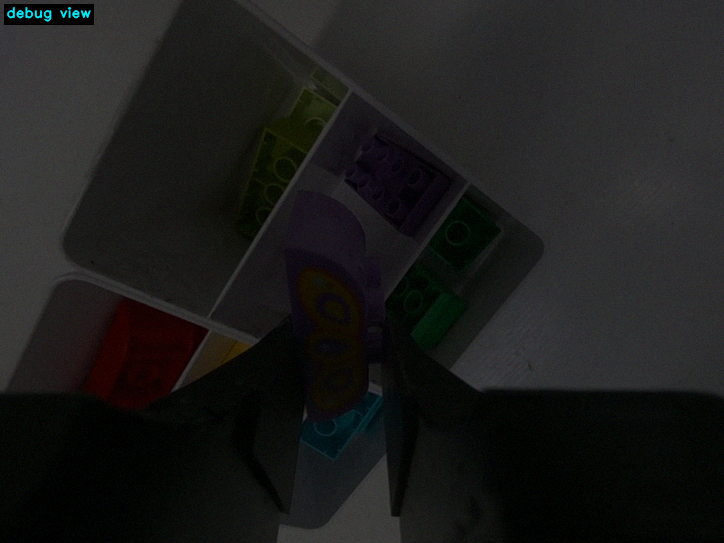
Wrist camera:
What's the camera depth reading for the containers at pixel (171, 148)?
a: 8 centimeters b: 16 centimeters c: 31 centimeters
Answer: b
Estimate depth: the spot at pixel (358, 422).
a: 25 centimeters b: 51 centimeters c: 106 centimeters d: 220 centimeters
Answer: a
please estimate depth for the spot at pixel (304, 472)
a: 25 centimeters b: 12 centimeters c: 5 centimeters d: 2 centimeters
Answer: a
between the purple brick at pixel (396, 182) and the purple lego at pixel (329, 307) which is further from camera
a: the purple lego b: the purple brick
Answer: b
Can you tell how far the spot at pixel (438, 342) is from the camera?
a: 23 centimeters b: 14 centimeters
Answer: a
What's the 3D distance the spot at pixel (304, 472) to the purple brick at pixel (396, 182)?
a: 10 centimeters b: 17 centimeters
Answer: b
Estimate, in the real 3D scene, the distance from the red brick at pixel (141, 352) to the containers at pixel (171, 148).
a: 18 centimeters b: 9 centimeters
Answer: b
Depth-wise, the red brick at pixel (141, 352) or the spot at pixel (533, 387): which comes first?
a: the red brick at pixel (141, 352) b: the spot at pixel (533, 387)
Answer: a
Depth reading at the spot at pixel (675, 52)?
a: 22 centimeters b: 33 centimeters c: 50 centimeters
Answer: a
